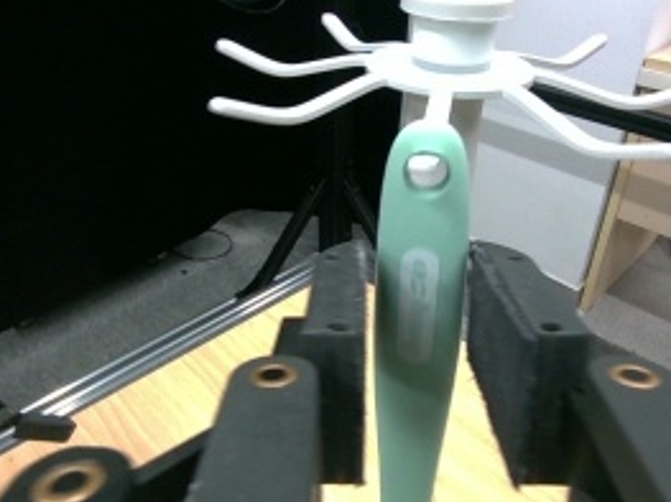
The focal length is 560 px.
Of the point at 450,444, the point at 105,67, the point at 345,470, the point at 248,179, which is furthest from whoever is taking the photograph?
the point at 248,179

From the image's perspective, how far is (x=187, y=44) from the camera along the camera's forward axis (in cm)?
149.3

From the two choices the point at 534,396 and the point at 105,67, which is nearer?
the point at 534,396

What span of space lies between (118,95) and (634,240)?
153.8 cm

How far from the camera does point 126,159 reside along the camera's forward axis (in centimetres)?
152.0

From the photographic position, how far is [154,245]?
1.716m

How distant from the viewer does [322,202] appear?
67.80 inches

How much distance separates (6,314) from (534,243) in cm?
144.3

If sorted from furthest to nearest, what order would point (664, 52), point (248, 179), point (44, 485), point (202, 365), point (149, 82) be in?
point (248, 179), point (149, 82), point (664, 52), point (202, 365), point (44, 485)

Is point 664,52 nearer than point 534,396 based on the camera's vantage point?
No

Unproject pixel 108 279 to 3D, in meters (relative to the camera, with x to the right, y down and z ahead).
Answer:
(-0.653, 0.081, 1.648)

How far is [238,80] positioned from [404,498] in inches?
64.96

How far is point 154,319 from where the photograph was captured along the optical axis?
1.648m

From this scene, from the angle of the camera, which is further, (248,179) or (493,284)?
(248,179)

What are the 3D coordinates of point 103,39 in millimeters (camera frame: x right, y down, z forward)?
(-542, -498, 1335)

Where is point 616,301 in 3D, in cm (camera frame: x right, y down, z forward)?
(86.6, 15.7, 165.3)

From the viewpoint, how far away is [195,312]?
65.84 inches

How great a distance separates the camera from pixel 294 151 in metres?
1.910

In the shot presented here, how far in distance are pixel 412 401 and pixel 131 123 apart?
1507 millimetres

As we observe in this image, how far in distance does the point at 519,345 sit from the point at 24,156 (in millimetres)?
1468

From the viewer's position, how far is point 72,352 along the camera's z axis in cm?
152.4

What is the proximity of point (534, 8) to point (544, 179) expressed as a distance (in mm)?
441

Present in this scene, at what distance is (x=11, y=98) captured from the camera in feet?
4.101
